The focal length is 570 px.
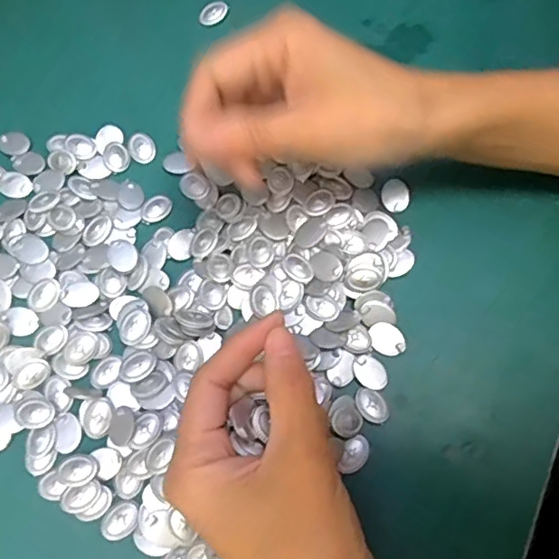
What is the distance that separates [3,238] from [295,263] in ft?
0.530

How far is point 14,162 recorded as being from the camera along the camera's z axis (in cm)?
32.8

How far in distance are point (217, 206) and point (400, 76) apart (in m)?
0.125

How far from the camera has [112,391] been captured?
28.7 cm

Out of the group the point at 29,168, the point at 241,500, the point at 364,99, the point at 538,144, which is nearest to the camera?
the point at 241,500

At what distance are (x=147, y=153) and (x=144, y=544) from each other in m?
0.209

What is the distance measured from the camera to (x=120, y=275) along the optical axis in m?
0.302

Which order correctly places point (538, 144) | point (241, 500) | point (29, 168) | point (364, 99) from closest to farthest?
point (241, 500) → point (364, 99) → point (538, 144) → point (29, 168)

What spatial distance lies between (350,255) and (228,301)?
2.74 inches

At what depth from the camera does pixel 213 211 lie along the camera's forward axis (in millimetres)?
317

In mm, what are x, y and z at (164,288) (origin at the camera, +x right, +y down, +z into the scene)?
(-61, 5, 301)

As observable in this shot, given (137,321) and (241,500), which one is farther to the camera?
(137,321)

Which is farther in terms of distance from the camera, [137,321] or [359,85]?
[137,321]

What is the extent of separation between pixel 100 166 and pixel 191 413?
0.176 m

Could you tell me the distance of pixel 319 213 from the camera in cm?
30.6

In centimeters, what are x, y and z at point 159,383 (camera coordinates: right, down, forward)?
(-5.9, 5.2, 28.1)

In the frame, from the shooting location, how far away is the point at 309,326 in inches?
11.52

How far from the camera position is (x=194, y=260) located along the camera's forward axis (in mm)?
306

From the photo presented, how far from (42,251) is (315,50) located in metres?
0.178

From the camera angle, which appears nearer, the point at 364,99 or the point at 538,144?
the point at 364,99

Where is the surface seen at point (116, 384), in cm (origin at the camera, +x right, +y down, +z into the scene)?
(-8.3, 5.4, 28.8)

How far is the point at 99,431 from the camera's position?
0.277 meters

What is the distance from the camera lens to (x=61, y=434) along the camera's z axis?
0.279 meters
